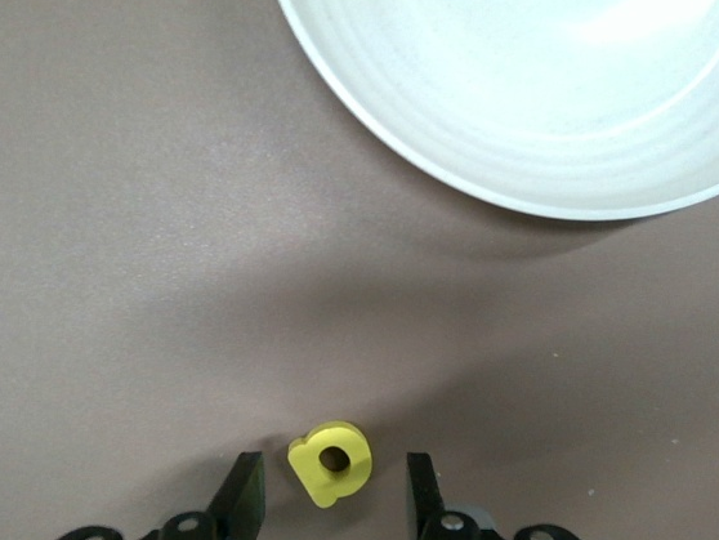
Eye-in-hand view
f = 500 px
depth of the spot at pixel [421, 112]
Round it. 15cm
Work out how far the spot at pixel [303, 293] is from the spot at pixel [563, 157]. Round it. 10cm
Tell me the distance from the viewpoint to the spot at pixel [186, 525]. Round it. 11cm
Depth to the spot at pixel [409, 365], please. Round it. 17cm
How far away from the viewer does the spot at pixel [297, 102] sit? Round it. 17cm
